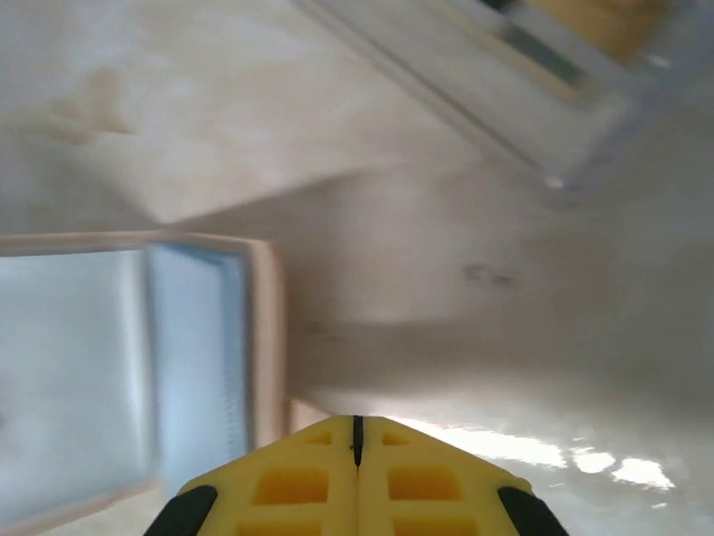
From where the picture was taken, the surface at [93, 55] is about 17 centimeters away.
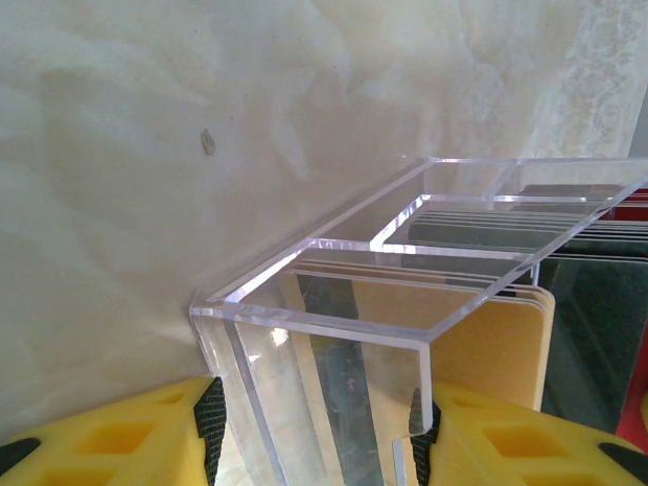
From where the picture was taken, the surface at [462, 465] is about 6 centimeters away.
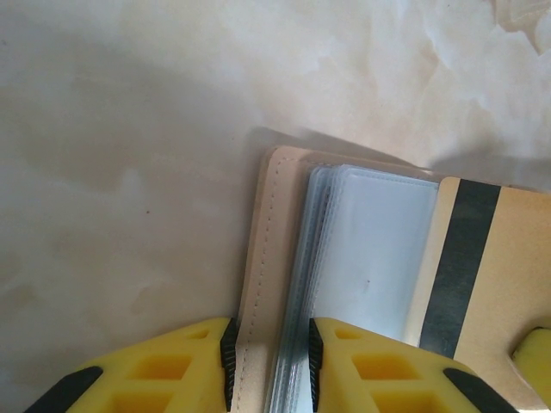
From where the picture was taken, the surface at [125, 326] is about 8 centimeters away.
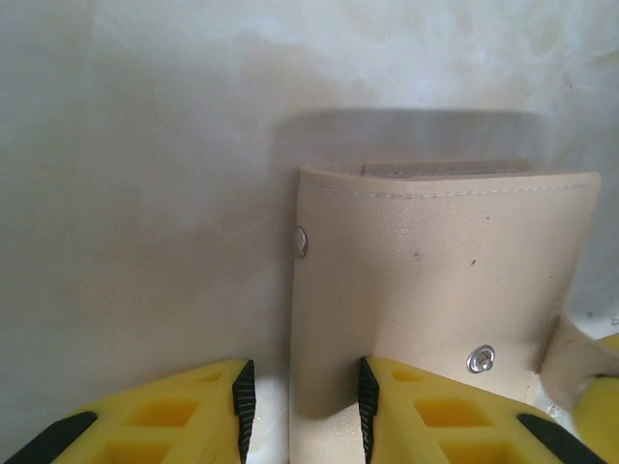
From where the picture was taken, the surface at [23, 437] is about 7 centimeters away.
